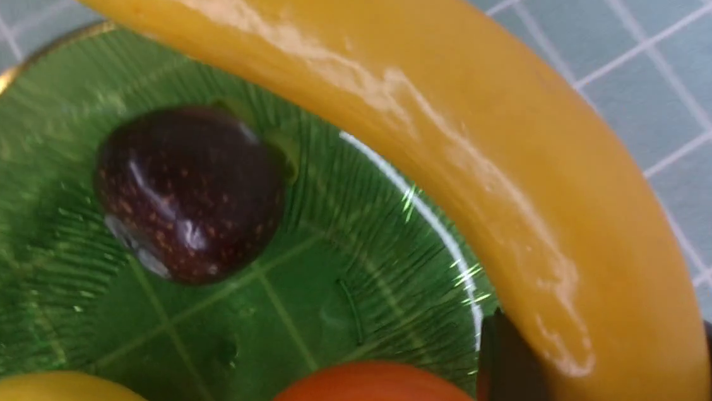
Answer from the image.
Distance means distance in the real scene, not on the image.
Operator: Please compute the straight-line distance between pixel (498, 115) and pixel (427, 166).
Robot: 1.2 centimetres
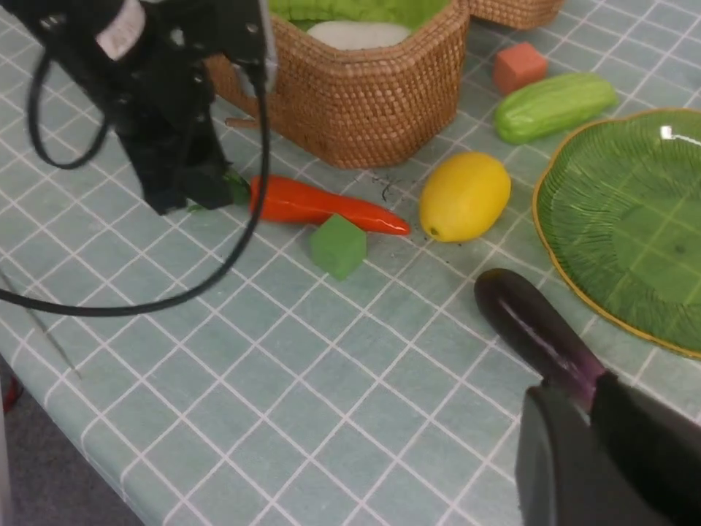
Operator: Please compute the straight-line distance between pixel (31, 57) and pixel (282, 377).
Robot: 51.7 centimetres
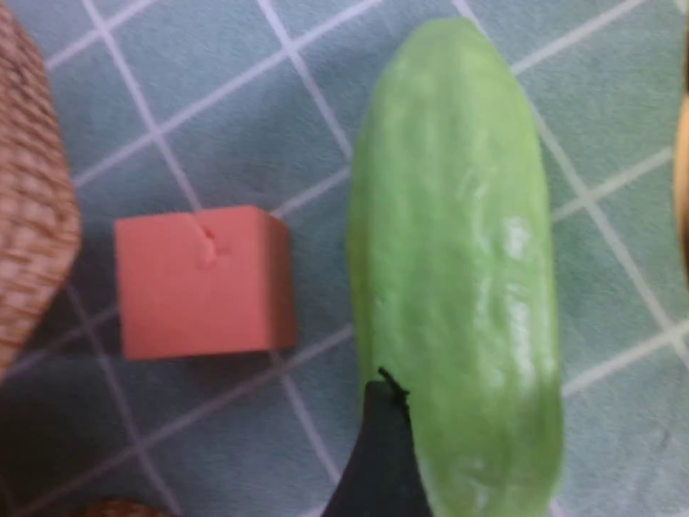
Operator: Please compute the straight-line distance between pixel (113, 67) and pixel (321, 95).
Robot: 7.3 centimetres
